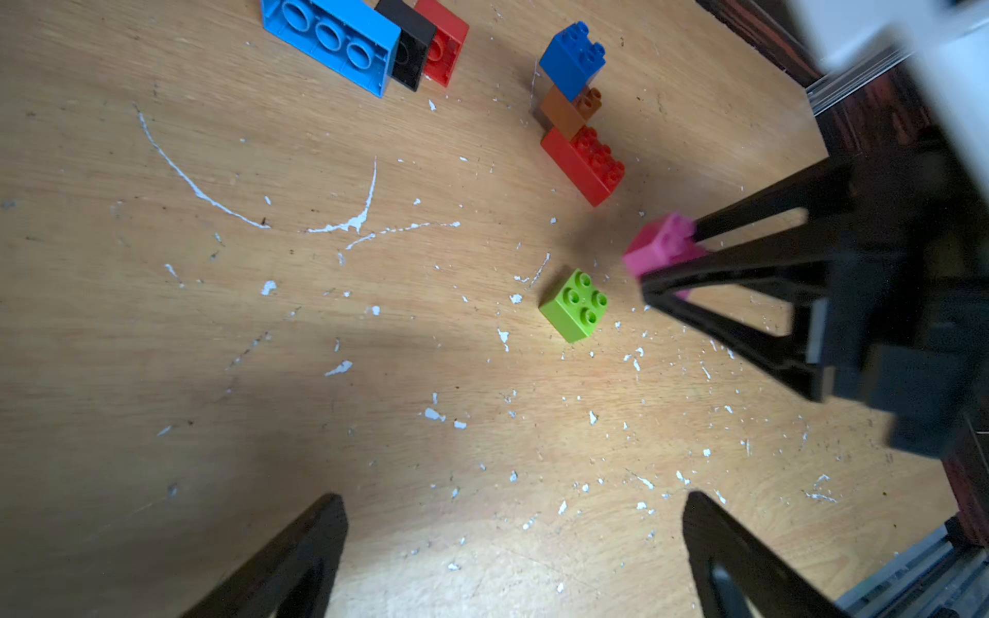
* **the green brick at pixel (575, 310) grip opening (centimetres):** 3.5
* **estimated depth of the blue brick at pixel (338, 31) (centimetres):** 18.3
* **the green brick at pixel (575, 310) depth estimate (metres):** 0.215
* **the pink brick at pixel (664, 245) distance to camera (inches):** 6.2
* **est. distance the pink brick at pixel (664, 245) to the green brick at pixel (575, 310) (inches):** 2.7
